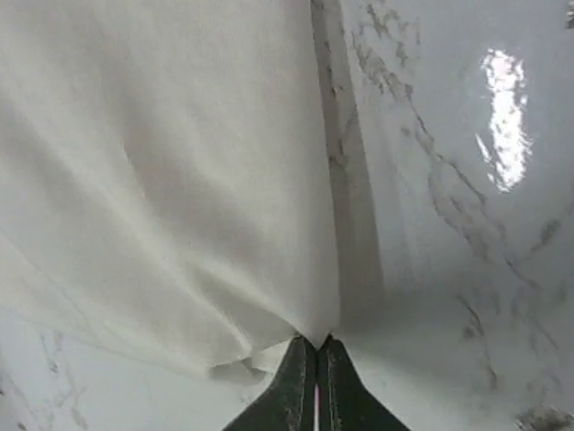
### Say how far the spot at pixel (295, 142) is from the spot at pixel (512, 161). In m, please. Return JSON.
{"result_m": 0.049}

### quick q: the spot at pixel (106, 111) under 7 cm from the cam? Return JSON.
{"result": false}

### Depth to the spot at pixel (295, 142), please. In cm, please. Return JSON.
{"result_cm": 13.5}

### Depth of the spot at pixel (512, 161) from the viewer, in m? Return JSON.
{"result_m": 0.108}

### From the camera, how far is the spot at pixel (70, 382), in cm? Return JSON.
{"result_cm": 28.3}

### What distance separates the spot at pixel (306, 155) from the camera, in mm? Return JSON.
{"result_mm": 135}

